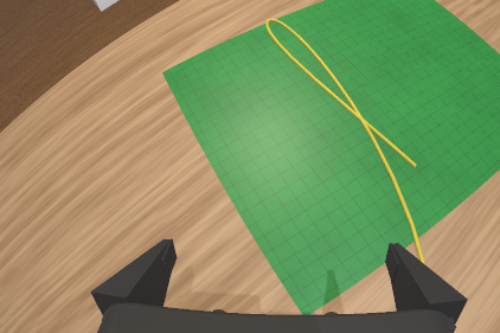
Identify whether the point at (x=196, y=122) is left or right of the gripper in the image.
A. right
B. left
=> B
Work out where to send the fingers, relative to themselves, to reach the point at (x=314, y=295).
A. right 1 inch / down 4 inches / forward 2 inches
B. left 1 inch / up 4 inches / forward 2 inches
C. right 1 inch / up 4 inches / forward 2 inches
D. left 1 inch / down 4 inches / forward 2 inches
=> A
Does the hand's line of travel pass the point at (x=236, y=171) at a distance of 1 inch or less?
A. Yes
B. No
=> B
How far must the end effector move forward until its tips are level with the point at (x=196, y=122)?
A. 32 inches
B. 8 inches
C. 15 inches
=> B
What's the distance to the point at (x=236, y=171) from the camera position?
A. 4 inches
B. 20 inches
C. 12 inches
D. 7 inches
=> C
